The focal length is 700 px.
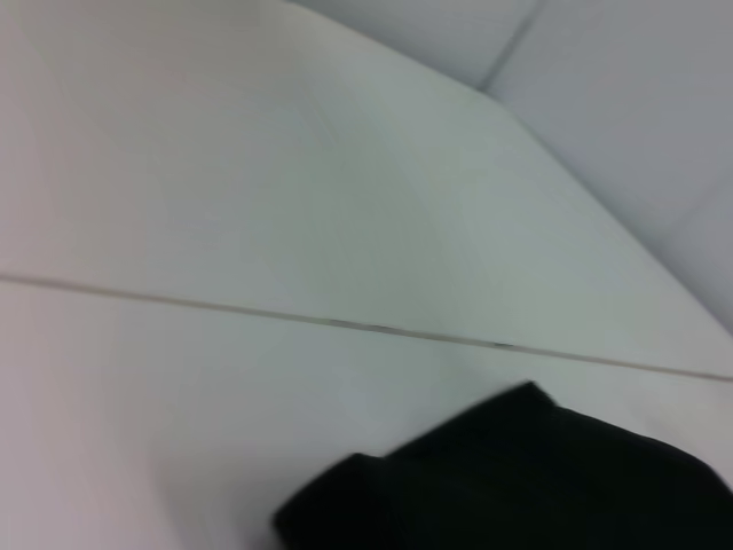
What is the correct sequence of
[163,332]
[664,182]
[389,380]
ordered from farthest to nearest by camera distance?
[664,182]
[389,380]
[163,332]

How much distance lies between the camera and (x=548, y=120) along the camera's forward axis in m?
0.987

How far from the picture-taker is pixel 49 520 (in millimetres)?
204

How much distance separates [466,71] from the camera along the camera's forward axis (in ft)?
3.417

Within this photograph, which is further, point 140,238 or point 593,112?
point 593,112

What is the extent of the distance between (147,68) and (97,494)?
336mm

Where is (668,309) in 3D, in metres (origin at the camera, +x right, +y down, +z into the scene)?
(0.311, 0.031, 0.707)

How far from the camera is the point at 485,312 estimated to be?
47.2 cm

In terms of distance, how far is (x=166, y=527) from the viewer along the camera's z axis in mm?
223

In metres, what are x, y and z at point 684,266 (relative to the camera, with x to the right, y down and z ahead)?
(0.385, -0.015, 0.832)

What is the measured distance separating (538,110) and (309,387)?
79.6cm

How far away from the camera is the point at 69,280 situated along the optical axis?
0.923ft

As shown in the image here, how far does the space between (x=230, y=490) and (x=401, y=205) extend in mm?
326

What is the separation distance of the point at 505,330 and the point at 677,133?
20.54 inches

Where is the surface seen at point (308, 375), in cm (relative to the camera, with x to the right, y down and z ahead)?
(-2.3, 4.4, 31.9)

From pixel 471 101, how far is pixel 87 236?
0.750 meters

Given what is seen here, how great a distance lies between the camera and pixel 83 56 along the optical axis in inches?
17.14

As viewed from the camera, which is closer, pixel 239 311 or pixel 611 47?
pixel 239 311

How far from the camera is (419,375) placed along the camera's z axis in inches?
14.56

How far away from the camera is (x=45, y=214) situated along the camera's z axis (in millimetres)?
303

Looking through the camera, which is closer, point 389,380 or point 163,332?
point 163,332

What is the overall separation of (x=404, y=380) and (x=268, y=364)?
82 mm

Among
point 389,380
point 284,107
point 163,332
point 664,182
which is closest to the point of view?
point 163,332
